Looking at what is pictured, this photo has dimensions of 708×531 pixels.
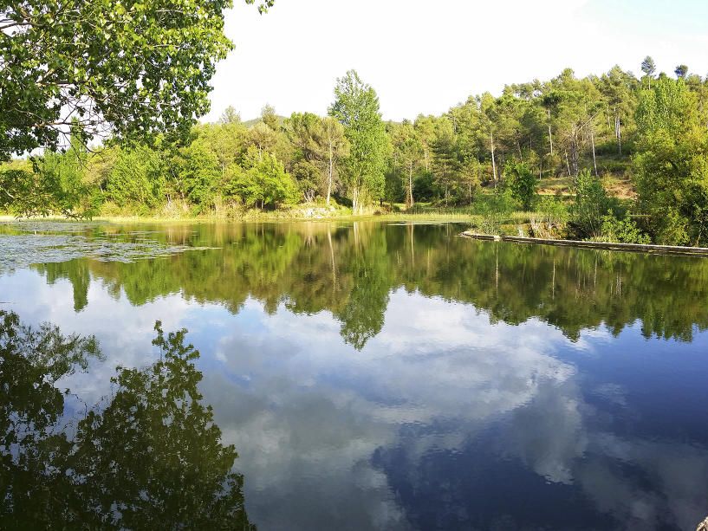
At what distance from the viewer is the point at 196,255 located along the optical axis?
94.0 feet

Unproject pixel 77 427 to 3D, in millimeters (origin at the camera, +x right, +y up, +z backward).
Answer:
(-4201, -2461, -7243)

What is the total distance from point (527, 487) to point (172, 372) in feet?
22.5

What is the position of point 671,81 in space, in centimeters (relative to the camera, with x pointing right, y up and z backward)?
(4248, 2465, -6715)

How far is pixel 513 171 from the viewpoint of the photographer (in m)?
59.9

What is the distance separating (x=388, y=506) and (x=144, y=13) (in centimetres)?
935

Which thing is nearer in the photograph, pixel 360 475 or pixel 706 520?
pixel 706 520

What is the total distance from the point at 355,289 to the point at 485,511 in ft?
45.4

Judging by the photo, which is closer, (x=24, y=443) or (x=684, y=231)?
(x=24, y=443)

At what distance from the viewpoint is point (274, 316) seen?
48.4ft

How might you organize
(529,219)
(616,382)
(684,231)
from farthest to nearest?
(529,219), (684,231), (616,382)

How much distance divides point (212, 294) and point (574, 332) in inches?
473

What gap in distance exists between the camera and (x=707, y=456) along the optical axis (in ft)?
22.5

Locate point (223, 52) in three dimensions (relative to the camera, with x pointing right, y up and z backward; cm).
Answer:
(-294, 478, -1082)

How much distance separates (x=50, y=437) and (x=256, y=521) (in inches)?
148

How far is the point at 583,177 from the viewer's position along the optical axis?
31977mm

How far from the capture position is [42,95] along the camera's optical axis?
9269mm

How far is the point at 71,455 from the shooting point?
21.1 feet

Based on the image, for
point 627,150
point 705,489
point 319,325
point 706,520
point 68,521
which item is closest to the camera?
point 706,520

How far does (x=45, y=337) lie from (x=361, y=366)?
8.02 meters

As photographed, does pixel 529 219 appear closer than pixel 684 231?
No

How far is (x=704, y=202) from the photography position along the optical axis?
2717cm

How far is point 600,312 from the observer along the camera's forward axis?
15.0m
